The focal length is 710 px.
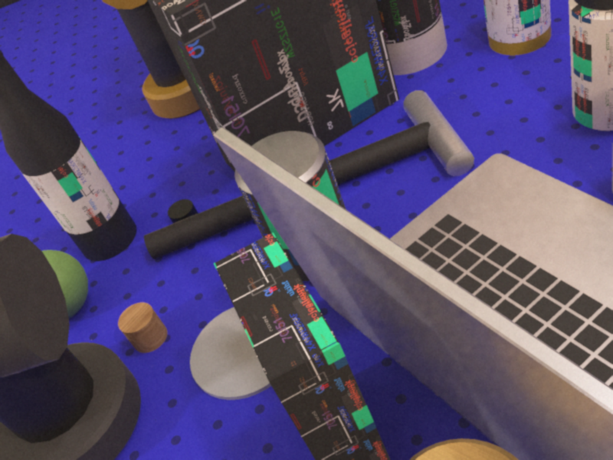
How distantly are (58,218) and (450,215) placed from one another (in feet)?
1.184

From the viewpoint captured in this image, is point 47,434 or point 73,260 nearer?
point 47,434

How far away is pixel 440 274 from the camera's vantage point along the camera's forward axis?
0.315 meters

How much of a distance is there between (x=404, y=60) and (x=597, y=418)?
21.88 inches

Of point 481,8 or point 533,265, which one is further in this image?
point 481,8

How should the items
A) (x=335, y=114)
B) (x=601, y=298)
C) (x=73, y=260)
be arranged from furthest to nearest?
(x=335, y=114), (x=73, y=260), (x=601, y=298)

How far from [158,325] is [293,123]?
0.235 metres

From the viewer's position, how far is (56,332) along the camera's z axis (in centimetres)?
48.3

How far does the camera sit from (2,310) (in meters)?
0.428

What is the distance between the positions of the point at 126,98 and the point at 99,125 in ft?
0.179

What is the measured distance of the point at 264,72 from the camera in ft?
2.125

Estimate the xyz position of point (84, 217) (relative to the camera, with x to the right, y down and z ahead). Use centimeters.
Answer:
(-20.7, -1.2, 66.4)

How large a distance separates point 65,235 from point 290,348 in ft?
1.541

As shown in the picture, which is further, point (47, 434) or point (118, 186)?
point (118, 186)

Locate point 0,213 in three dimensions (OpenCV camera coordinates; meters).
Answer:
(-0.351, -0.019, 0.816)

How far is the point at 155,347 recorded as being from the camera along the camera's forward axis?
601mm

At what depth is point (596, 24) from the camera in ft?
1.811

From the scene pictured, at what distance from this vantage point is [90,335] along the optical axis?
0.636 metres

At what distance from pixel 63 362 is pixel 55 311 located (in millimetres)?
43

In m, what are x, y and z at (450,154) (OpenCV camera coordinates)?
(0.127, -0.067, 0.628)

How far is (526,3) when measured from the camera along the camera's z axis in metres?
0.700

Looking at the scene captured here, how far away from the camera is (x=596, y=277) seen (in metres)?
0.512

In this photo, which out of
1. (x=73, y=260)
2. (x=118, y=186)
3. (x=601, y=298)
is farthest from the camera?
(x=118, y=186)
